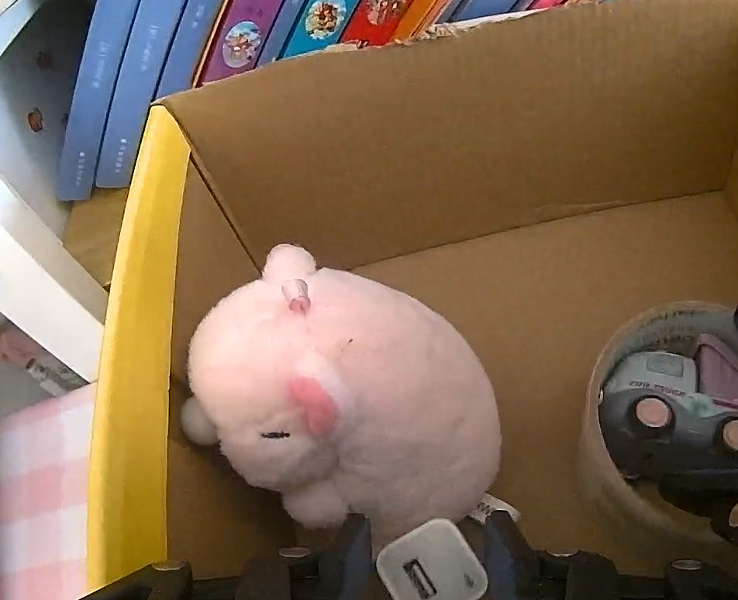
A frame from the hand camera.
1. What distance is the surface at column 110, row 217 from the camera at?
About 28.8 cm
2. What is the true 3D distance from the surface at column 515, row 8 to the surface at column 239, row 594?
About 26.1 cm
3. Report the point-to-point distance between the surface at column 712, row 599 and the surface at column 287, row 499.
About 12.1 cm
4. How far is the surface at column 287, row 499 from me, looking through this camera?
About 16.2 cm
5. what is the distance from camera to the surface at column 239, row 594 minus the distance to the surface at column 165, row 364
About -6.4 cm
